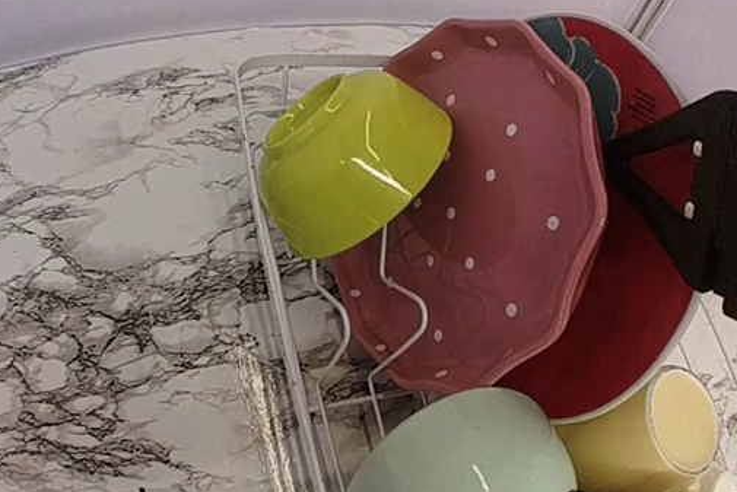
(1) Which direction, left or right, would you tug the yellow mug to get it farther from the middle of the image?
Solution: right
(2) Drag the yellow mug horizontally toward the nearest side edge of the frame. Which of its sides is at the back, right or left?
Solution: left
